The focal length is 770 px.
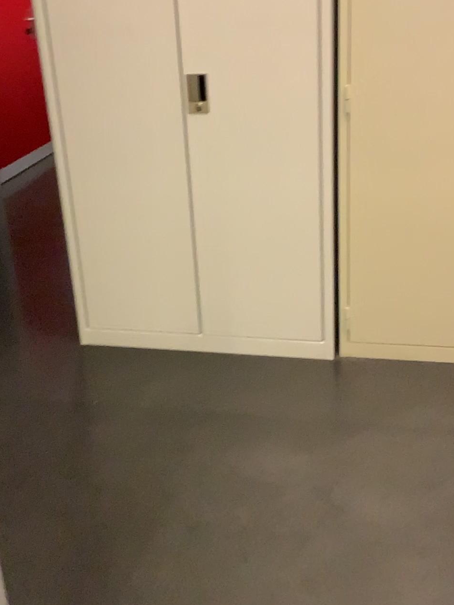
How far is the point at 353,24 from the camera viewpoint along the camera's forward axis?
2.36 metres

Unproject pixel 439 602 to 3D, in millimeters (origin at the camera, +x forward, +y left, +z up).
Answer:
(1827, -484, -680)

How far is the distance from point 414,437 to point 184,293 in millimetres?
975

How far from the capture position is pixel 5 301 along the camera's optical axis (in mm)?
3456

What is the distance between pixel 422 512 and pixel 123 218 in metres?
1.43

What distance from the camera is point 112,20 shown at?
2.48 meters

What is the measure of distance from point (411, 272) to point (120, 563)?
1375mm

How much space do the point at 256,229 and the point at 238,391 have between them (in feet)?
1.86

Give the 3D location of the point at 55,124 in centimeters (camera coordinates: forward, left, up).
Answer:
(264, 60, 62)

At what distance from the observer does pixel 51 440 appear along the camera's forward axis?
8.08 feet

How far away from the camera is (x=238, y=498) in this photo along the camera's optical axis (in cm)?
219

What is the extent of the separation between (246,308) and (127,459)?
753 mm

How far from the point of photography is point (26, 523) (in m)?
2.11

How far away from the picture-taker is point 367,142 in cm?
252

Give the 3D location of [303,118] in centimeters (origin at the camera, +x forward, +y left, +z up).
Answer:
(251, -25, 61)

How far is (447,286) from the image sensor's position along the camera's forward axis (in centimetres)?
268

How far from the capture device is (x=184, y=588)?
6.23ft

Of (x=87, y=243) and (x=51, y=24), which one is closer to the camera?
(x=51, y=24)

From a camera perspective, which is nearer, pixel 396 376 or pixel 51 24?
pixel 51 24

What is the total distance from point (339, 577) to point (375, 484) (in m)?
0.37
